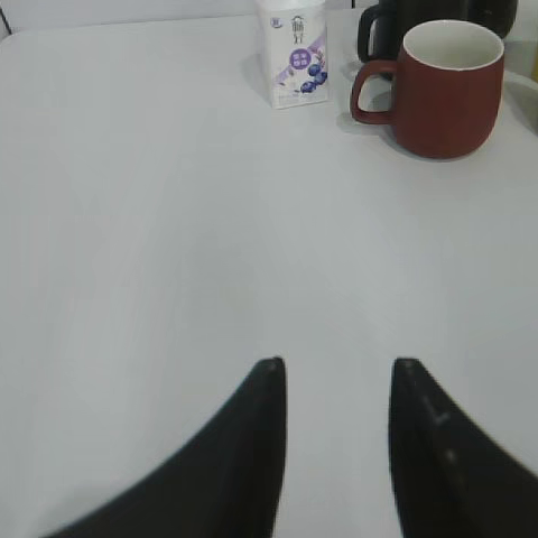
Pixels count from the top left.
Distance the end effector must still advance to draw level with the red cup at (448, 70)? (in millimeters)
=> ~311mm
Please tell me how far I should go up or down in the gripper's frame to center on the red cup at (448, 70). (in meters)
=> up: 0.054m
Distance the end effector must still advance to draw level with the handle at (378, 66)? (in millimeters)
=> ~364mm
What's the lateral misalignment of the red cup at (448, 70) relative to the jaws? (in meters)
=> right: 0.082m
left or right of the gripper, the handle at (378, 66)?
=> right
